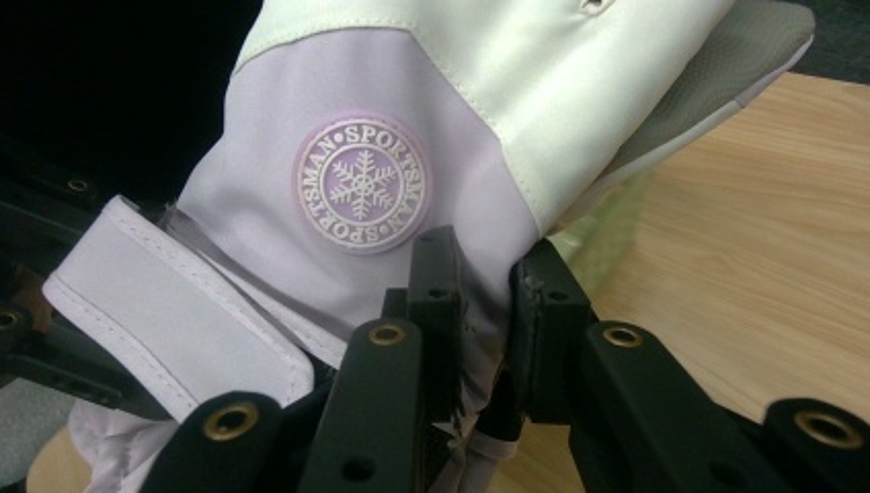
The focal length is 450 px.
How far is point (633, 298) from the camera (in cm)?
27.5
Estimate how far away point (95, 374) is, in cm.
10.9
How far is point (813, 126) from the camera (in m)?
0.31
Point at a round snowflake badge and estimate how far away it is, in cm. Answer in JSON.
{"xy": [360, 169], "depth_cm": 9.1}
